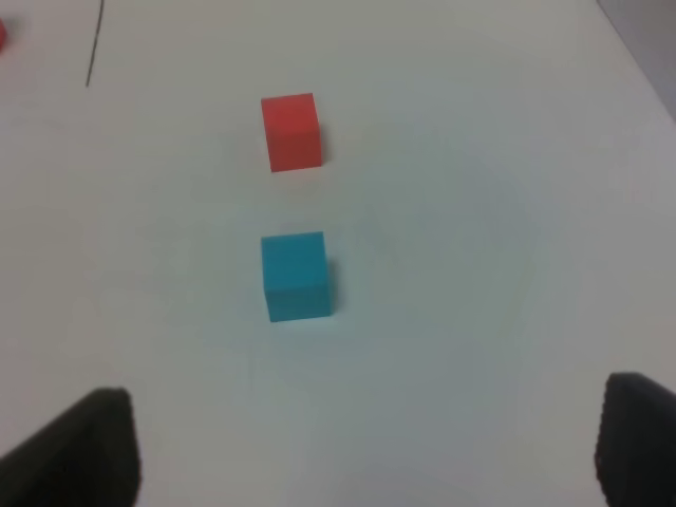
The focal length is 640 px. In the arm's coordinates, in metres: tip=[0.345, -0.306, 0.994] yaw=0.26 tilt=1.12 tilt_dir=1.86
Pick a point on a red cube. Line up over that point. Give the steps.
Red cube: pixel (289, 116)
Going straight down, the gripper lands: below the image
Error right in the image ~ -0.039 m
Error up in the image ~ 0.346 m
Image right, in the arm's axes = (cos(yaw), sin(yaw)) = (cos(0.26), sin(0.26)) = (0.966, 0.257)
Image up, in the arm's axes = (-sin(yaw), cos(yaw)) = (-0.257, 0.966)
Move = error right * image right + error up * image up = -0.039 * (0.966, 0.257) + 0.346 * (-0.257, 0.966) = (-0.127, 0.324) m
Target = tip + move = (0.345, -0.306) + (-0.127, 0.324) = (0.218, 0.018) m
Length of the move = sqrt((-0.127)**2 + 0.324**2) = 0.348 m
Lined up to begin with (within 0.02 m)? 0.348 >= 0.02, so no
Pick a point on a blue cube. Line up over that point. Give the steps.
Blue cube: pixel (297, 284)
Going straight down, the gripper lands: below the image
Error right in the image ~ -0.031 m
Error up in the image ~ 0.190 m
Image right, in the arm's axes = (cos(yaw), sin(yaw)) = (cos(0.26), sin(0.26)) = (0.966, 0.257)
Image up, in the arm's axes = (-sin(yaw), cos(yaw)) = (-0.257, 0.966)
Move = error right * image right + error up * image up = -0.031 * (0.966, 0.257) + 0.190 * (-0.257, 0.966) = (-0.079, 0.176) m
Target = tip + move = (0.345, -0.306) + (-0.079, 0.176) = (0.266, -0.130) m
Length of the move = sqrt((-0.079)**2 + 0.176**2) = 0.193 m
Lined up to begin with (within 0.02 m)? 0.193 >= 0.02, so no
